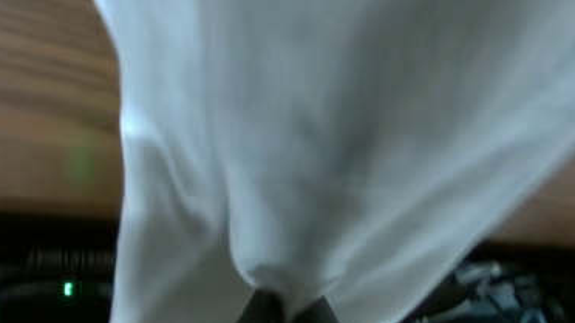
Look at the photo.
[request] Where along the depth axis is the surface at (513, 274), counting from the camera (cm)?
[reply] Estimated at 47.4 centimeters.
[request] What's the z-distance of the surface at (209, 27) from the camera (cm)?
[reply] 14.1 centimeters or so.
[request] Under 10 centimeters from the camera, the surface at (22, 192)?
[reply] No.
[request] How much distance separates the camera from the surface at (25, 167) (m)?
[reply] Maybe 0.214 meters.
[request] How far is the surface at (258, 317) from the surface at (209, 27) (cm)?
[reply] roughly 8.9 centimeters
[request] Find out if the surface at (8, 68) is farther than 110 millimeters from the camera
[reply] Yes.
